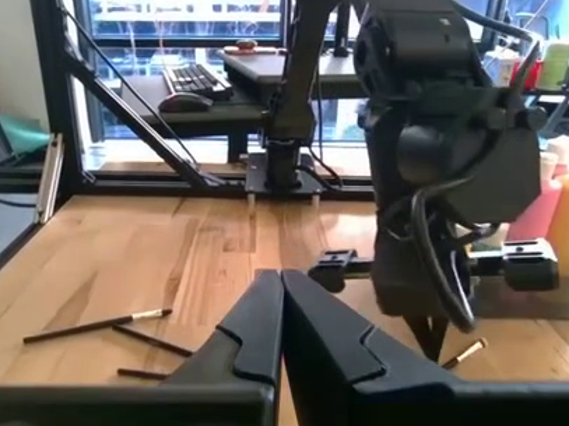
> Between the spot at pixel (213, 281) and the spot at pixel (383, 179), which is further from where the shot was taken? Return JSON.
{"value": "spot at pixel (213, 281)"}
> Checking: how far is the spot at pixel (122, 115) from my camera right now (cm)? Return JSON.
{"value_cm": 69.9}
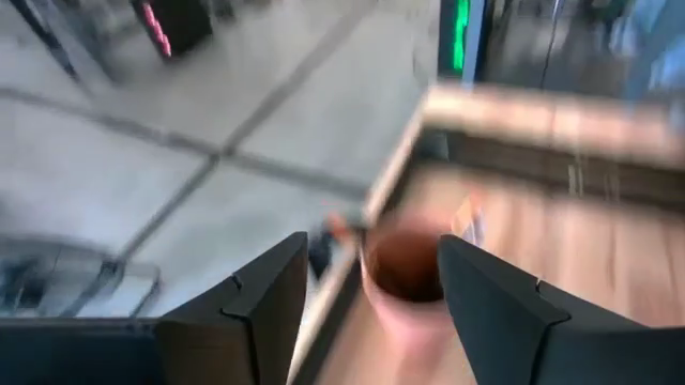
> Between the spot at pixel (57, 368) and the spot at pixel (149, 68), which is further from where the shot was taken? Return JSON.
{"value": "spot at pixel (149, 68)"}
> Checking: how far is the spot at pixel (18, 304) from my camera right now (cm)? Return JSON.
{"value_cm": 107.3}
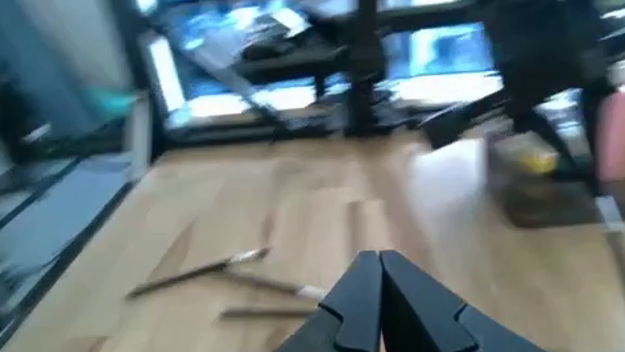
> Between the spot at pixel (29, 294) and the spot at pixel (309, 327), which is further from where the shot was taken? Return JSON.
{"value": "spot at pixel (29, 294)"}
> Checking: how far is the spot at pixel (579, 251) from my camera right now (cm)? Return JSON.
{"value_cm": 41.3}
